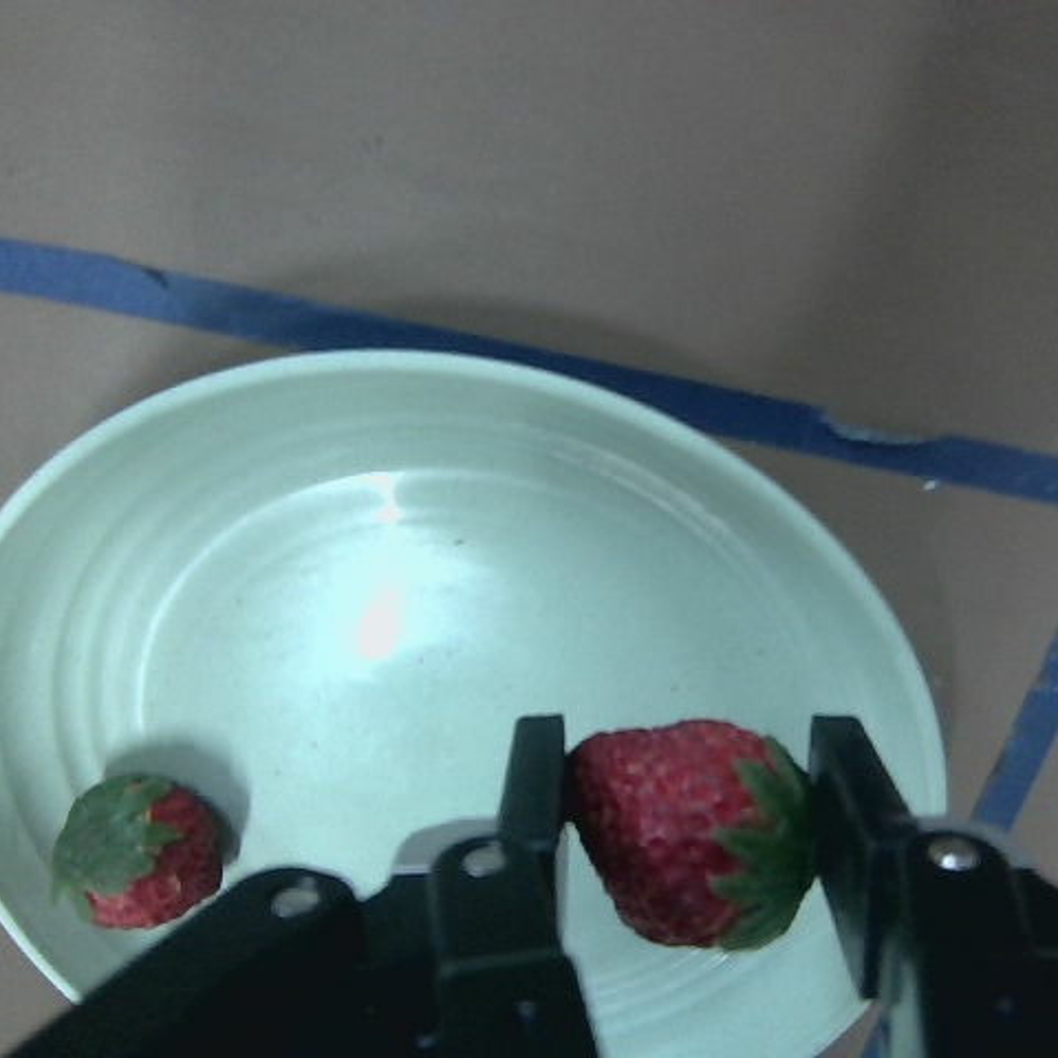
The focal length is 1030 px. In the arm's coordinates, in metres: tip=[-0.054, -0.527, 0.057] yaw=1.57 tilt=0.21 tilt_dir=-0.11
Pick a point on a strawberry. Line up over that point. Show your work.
Strawberry: pixel (691, 834)
Going straight down, the gripper lands at: (691, 776)
Error right in the picture ≈ -0.001 m
Error up in the picture ≈ 0.009 m (measured in the arm's xy plane; from this camera angle, the point appears below the landing spot)
Picture right, in the arm's axes = (cos(yaw), sin(yaw)) = (cos(1.57), sin(1.57)) = (0.001, 1.000)
Picture up, in the arm's axes = (-sin(yaw), cos(yaw)) = (-1.000, 0.001)
Move = error right · picture right + error up · picture up = -0.001 · (0.001, 1.000) + 0.009 · (-1.000, 0.001) = (-0.009, -0.001) m
New position = tip + move = (-0.054, -0.527) + (-0.009, -0.001) = (-0.063, -0.528) m
Length of the move = √((-0.009)² + (-0.001)²) = 0.009 m
Lined up before the move (within 0.02 m)? 0.009 < 0.02, so yes
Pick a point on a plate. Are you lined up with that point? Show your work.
Plate: pixel (446, 642)
Going straight down, the gripper lands at: (691, 776)
Error right in the picture ≈ -0.048 m
Error up in the picture ≈ -0.005 m (measured in the arm's xy plane; from this camera angle, the point appears above the landing spot)
Picture right, in the arm's axes = (cos(yaw), sin(yaw)) = (cos(1.57), sin(1.57)) = (0.001, 1.000)
Picture up, in the arm's axes = (-sin(yaw), cos(yaw)) = (-1.000, 0.001)
Move = error right · picture right + error up · picture up = -0.048 · (0.001, 1.000) + (-0.005) · (-1.000, 0.001) = (0.005, -0.048) m
New position = tip + move = (-0.054, -0.527) + (0.005, -0.048) = (-0.049, -0.575) m
Length of the move = √(0.005² + (-0.048)²) = 0.048 m
Lined up (within 0.02 m)? 0.048 ≥ 0.02, so no
